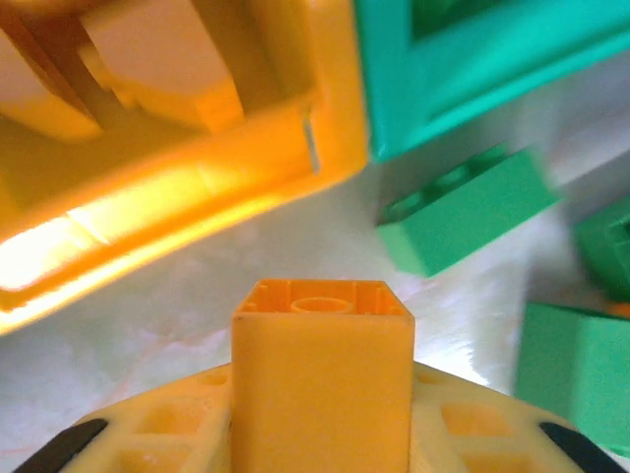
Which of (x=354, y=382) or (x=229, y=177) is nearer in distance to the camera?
(x=354, y=382)

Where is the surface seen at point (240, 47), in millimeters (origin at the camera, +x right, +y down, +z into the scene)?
(-26, -67, 137)

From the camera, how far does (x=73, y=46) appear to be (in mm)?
129

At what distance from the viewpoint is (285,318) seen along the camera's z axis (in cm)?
6.2

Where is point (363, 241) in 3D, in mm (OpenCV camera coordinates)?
(18, 2, 143)

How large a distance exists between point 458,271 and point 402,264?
0.027 m

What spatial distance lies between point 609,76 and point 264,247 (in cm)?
15.1

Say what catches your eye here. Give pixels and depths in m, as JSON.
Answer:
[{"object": "green bin", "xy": [444, 68], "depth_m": 0.101}, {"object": "orange bin", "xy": [198, 187], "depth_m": 0.100}, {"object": "yellow brick", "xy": [322, 365], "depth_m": 0.063}]

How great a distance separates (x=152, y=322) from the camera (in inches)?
5.41

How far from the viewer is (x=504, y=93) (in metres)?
0.112

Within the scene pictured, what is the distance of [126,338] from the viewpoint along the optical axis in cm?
13.7

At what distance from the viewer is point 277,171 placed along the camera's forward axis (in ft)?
0.343

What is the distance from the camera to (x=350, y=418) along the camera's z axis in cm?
6.3

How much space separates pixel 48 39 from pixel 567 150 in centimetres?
19.1

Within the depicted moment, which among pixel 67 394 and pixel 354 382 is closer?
pixel 354 382

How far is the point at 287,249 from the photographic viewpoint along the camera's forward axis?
0.141 meters

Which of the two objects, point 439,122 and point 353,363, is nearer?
point 353,363

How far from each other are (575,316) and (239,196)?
0.355ft
